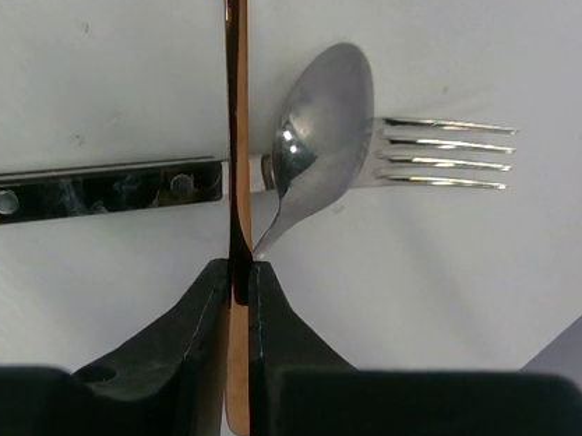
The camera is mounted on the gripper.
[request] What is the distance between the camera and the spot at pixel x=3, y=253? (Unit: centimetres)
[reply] I'd estimate 15.2 cm.
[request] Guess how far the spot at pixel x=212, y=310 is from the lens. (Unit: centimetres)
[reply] Its depth is about 10.3 cm.
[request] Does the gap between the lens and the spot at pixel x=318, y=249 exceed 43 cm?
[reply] no
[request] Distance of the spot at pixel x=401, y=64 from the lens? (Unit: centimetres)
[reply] It's about 18.0 cm away.
